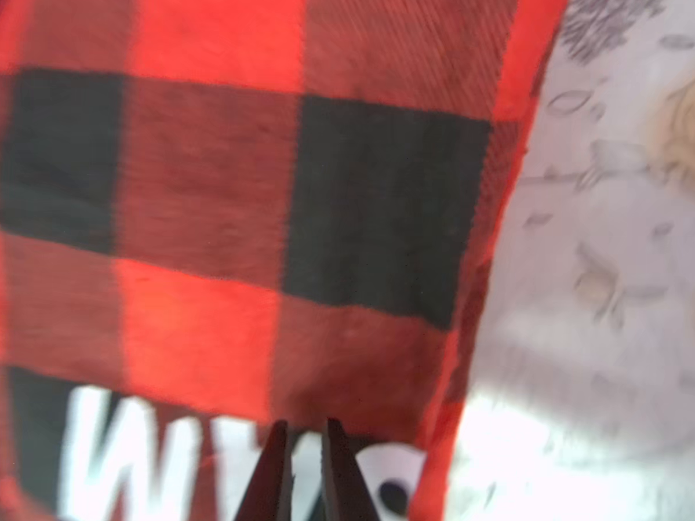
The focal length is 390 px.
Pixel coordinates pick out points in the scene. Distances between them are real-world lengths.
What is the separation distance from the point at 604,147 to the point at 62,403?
168mm

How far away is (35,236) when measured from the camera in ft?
0.336

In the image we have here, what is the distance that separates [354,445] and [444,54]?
95mm

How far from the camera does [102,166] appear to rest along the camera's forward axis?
96 mm

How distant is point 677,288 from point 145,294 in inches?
5.23

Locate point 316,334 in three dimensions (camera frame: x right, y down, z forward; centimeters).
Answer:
(-0.9, 1.8, 10.2)

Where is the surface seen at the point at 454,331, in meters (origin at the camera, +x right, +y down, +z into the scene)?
(0.027, 0.017, 0.107)

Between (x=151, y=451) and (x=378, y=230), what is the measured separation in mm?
94

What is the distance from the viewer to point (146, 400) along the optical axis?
0.115m

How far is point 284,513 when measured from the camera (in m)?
0.078

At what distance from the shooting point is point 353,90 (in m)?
0.087

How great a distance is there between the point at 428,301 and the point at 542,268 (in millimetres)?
32

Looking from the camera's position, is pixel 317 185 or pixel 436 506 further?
pixel 436 506

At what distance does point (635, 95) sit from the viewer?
9.5 centimetres

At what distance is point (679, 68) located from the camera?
0.092 metres

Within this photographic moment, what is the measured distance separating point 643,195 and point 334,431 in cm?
8.8

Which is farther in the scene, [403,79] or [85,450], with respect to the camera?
[85,450]

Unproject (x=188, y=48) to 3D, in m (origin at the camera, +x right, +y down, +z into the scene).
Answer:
(-0.040, -0.050, 0.090)

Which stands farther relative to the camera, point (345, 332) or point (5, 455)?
point (5, 455)

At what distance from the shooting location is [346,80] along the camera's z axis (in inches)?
3.42

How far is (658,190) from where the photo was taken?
98 mm
